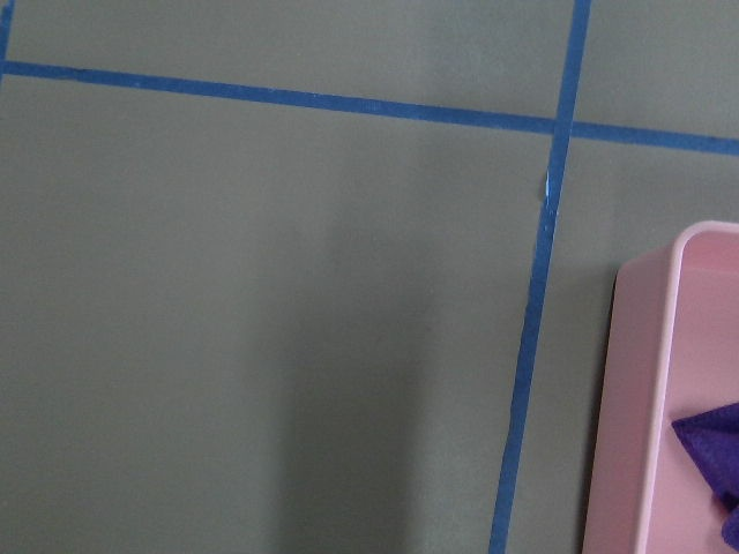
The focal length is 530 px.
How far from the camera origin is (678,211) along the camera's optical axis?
0.326m

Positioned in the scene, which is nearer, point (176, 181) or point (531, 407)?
point (531, 407)

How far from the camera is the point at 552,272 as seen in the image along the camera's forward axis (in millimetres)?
334

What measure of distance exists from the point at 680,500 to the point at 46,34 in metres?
0.527

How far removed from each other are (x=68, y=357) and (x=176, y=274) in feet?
0.321

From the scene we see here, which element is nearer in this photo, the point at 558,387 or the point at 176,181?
the point at 558,387

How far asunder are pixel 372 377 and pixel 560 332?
12.2 centimetres

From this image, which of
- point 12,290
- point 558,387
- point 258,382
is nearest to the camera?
point 558,387

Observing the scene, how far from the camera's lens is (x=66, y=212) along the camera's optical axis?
37.8 cm

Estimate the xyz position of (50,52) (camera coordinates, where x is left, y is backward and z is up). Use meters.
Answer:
(0.232, -0.385, 0.162)

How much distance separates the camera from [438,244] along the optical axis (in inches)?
13.54

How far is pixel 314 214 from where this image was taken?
0.355 meters

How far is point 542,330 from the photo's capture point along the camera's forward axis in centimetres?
33.4

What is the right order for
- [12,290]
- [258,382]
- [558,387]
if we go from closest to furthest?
[558,387] < [258,382] < [12,290]

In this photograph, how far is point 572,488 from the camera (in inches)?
12.93

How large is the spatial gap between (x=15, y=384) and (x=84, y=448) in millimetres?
69

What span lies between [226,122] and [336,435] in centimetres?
22.3

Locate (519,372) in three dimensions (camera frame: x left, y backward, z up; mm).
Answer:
(-93, -335, -61)

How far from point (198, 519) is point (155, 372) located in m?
0.103

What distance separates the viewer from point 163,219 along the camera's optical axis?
36.8 centimetres

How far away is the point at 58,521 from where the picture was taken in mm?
370

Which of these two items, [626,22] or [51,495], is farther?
[51,495]

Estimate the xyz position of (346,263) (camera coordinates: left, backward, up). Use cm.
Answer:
(1.6, -35.1, 0.8)
